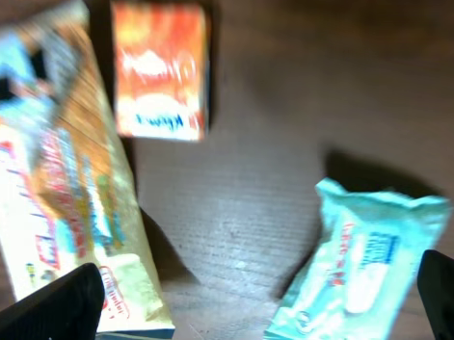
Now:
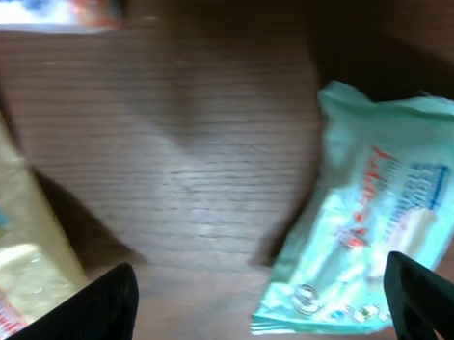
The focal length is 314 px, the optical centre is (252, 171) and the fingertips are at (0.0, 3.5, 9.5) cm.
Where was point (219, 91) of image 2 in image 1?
[258, 176]
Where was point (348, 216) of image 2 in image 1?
[332, 263]
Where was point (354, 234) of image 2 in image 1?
[336, 276]
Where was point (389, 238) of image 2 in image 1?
[359, 281]
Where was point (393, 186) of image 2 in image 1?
[360, 245]
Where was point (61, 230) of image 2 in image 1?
[150, 250]
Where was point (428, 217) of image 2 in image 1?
[385, 268]
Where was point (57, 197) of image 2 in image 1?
[150, 230]
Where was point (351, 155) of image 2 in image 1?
[333, 223]
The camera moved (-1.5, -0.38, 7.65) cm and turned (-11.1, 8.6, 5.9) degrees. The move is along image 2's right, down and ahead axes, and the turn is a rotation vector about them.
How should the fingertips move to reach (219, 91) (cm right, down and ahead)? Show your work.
Match in image 1: (258, 176)
Lens distortion: small
Corrected for the turn = (258, 176) rotated by (11.1, -8.6, -5.9) degrees = (208, 116)
Parallax in y = 116 - 91 = 25 px
Pixels from centre = 116 - 171 = -55 px
Depth = (focal length · move down - pixels from centre · move ahead) / parallax = (314 · (-0.38) - (-55) · 7.65) / 25 = (-119.32 - (-420.75)) / 25 = 301.43 / 25 = 12.1 cm
Right of the camera = (x - centre x) · depth / focal length = (219 - 252) · 12.1 / 314 = -1.3 cm
Down from the camera = (y - centre y) · depth / focal length = (91 - 171) · 12.1 / 314 = -3.1 cm
From the fingertips = (right, down, depth) - fingertips = (-1.3, -3.1, 12.1) - (0.0, 3.5, 9.5) = (-1.3, -6.6, 2.6) cm
Would the fingertips close on that exact spot? no
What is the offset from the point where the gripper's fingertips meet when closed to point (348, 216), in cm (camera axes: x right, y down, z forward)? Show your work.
Match in image 1: (332, 263)
Lens distortion: small
Corrected for the turn = (332, 263) rotated by (11.1, -8.6, -5.9) degrees = (287, 192)
Parallax in x = 287 - 348 = -61 px
Pixels from centre = 287 - 252 = 35 px
Depth = (focal length · move right - pixels from centre · move ahead) / parallax = (314 · (-1.5) - 35 · 7.65) / (-61) = (-471 - 267.75) / (-61) = -738.75 / (-61) = 12.1 cm
Right of the camera = (x - centre x) · depth / focal length = (348 - 252) · 12.1 / 314 = 3.7 cm
Down from the camera = (y - centre y) · depth / focal length = (216 - 171) · 12.1 / 314 = 1.7 cm
From the fingertips = (right, down, depth) - fingertips = (3.7, 1.7, 12.1) - (0.0, 3.5, 9.5) = (3.7, -1.8, 2.6) cm
Would the fingertips close on that exact spot? no
